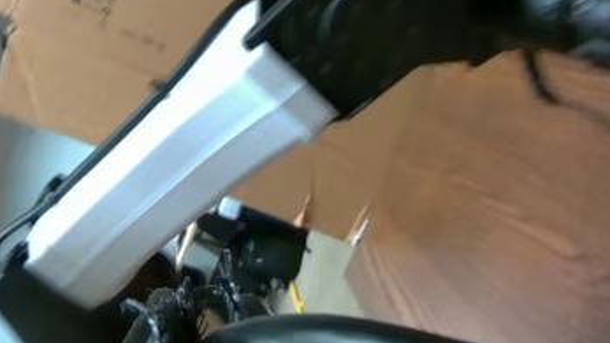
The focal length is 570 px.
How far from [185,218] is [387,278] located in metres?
0.657

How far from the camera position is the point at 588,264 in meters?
0.565

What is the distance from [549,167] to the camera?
0.655 metres

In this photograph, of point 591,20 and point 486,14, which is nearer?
point 591,20

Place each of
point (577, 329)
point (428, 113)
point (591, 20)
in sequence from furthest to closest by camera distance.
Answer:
point (428, 113) > point (577, 329) > point (591, 20)

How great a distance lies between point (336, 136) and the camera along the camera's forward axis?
1011 millimetres

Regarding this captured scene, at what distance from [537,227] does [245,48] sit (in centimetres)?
49.7

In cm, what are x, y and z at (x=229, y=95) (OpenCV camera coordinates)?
(-3.3, -3.3, 24.3)

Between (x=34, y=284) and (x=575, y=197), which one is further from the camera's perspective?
(x=575, y=197)

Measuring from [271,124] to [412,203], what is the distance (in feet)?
2.257

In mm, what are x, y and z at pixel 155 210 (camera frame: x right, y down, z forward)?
(-76, 20, 283)

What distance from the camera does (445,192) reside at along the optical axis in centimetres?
83.6

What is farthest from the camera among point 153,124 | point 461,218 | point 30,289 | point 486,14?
point 461,218

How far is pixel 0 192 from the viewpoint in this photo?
152.33 inches

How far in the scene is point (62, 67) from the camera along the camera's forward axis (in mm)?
905

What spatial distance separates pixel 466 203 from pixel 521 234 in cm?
12.1

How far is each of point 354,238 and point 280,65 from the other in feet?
2.748

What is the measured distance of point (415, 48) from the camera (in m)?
0.233

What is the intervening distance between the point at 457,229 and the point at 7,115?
74.0 centimetres

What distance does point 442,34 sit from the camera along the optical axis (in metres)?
0.232

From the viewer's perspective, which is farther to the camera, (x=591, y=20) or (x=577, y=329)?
(x=577, y=329)

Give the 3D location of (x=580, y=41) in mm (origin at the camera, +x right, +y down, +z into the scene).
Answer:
(100, -48, 221)

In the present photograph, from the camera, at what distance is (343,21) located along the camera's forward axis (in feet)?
0.737
